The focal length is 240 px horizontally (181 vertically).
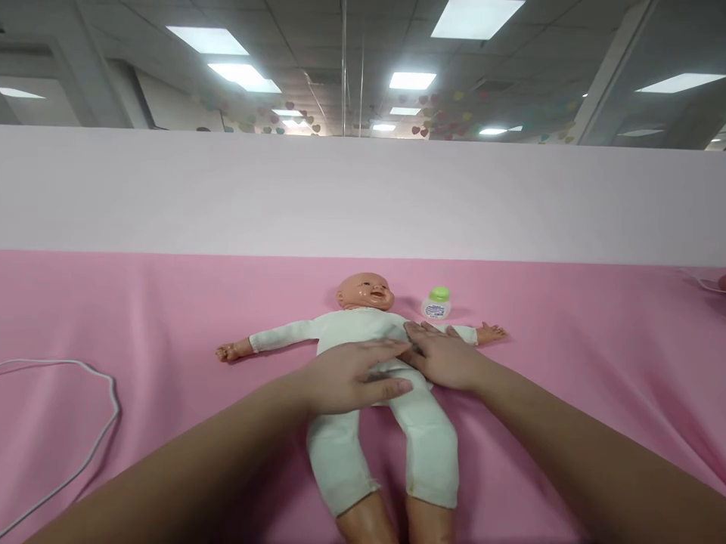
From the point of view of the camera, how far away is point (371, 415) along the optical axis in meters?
0.33

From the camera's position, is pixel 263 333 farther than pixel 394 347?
Yes

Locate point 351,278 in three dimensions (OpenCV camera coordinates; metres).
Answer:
(-0.026, 0.019, 0.515)

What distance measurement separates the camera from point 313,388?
25.3cm

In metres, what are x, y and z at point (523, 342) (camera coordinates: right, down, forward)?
(0.300, 0.177, 0.457)

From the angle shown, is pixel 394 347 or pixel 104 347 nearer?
pixel 394 347

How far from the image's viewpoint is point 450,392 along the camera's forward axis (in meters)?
0.36

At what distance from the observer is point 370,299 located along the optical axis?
17.59 inches

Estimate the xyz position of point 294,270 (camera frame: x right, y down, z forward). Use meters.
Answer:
(-0.212, -0.006, 0.743)

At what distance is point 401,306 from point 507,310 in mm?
239

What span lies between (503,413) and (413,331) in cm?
17.5

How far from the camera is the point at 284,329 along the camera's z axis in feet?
1.41

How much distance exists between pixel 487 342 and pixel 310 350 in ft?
1.06

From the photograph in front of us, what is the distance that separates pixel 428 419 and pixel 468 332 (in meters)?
0.23

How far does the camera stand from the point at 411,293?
25.03 inches

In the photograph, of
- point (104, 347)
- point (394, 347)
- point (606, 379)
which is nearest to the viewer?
point (394, 347)

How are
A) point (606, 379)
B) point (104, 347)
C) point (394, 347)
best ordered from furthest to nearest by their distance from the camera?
point (104, 347) → point (606, 379) → point (394, 347)

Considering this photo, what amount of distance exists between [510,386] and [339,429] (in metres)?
0.20

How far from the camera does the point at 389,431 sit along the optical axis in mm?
301

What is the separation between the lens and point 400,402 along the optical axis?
0.913ft

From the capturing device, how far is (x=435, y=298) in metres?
0.49

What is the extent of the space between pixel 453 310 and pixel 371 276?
22.9 centimetres
